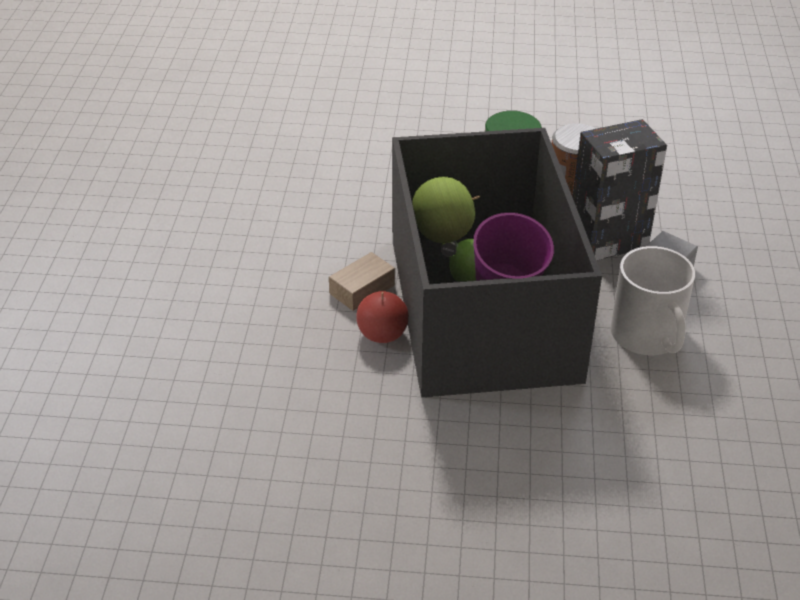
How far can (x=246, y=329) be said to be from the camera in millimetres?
1493

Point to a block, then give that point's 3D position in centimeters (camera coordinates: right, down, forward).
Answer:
(361, 280), at (-4.9, -2.5, 151.8)

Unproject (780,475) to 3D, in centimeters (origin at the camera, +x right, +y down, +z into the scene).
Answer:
(42.3, 19.5, 131.7)

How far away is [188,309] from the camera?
4.991 ft

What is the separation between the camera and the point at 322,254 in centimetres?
160.6

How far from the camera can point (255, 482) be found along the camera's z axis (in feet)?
4.287

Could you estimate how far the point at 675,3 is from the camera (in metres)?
2.152

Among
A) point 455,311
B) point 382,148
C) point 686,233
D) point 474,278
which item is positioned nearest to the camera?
point 455,311

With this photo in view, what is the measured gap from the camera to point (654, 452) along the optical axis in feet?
4.401

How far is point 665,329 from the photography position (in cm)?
143.4

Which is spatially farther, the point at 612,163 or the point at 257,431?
the point at 612,163

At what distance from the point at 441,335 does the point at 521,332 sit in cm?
9.3

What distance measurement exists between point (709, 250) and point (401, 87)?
1.951ft

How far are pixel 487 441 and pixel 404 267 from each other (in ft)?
0.851

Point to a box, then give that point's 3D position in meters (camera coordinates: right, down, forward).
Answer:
(618, 186), at (0.281, -0.146, 1.523)

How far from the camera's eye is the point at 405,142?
4.970 ft

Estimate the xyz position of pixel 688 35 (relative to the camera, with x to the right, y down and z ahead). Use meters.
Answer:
(0.503, -0.461, 2.063)

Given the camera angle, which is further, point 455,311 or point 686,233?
point 686,233

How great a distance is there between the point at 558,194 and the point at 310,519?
0.504 m
